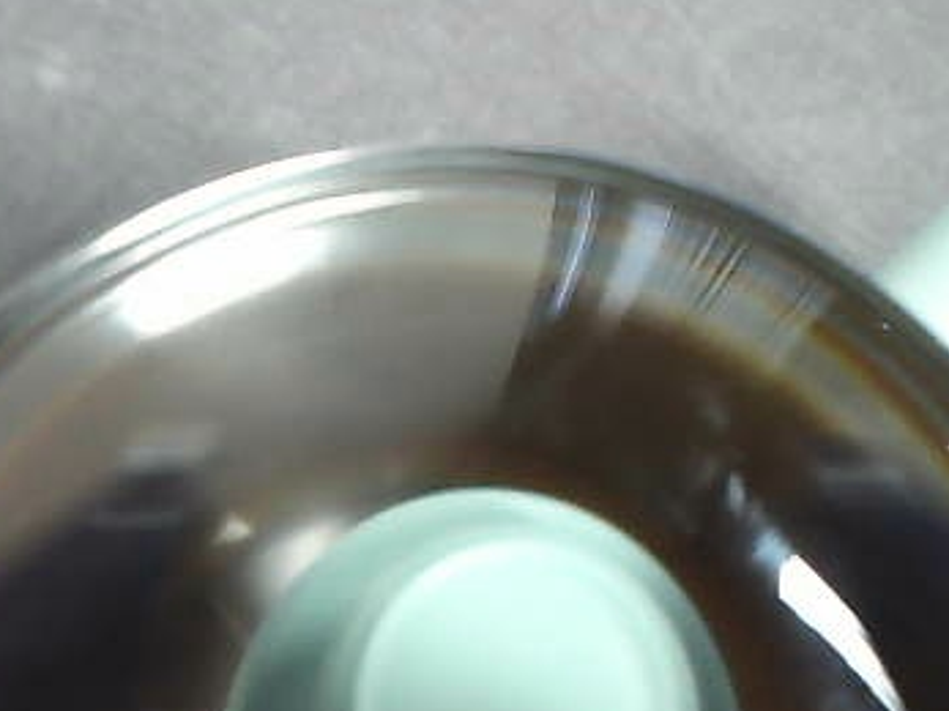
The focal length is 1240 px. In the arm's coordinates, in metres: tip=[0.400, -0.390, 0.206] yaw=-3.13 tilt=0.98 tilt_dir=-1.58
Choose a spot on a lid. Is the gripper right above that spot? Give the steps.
Lid: at (518, 414)
Going straight down, the gripper lands at: (520, 482)
Gap right in the picture ≈ 0.001 m
Gap up in the picture ≈ 0.024 m
Picture right, in the arm's axes = (cos(yaw), sin(yaw)) = (cos(-3.13), sin(-3.13)) = (-1.000, -0.012)
Picture up, in the arm's axes = (-sin(yaw), cos(yaw)) = (0.012, -1.000)
Move = gap right × picture right + gap up × picture up = 0.001 × (-1.000, -0.012) + 0.024 × (0.012, -1.000) = (-0.001, -0.024) m
Goal = tip + move = (0.400, -0.390) + (-0.001, -0.024) = (0.399, -0.414) m
Distance to move = √((-0.001)² + (-0.024)²) = 0.024 m
Lined up (within 0.02 m)? 0.024 ≥ 0.02, so no
